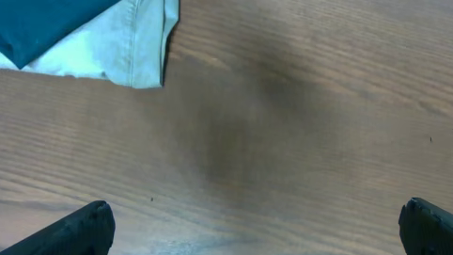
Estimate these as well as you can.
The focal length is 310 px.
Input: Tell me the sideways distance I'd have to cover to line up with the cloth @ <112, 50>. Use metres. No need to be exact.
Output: My estimate is 0.16 m left.
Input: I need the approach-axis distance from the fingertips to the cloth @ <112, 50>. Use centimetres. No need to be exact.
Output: 25 cm in the pointing direction.
